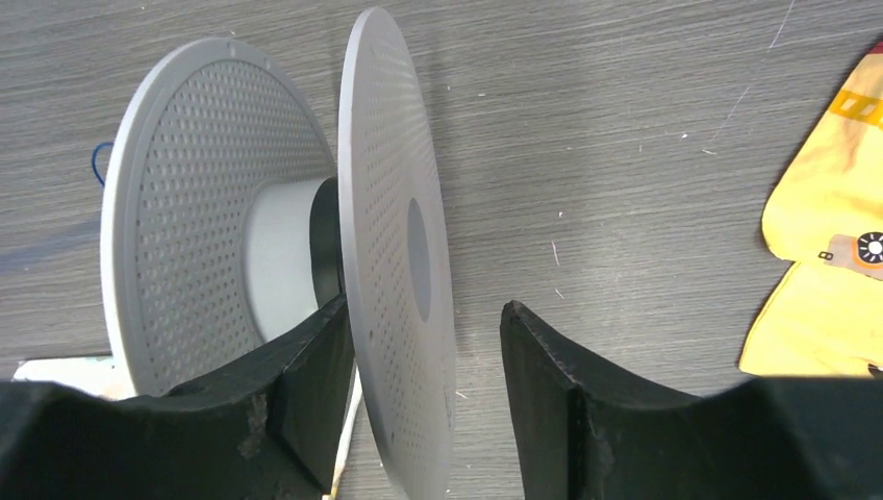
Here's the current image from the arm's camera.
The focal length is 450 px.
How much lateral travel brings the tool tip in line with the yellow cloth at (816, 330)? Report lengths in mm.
Approximately 232 mm to the right.
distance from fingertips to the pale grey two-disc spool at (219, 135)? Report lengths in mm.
The gap is 93 mm.
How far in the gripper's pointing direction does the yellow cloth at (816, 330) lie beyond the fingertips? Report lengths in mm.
About 54 mm.
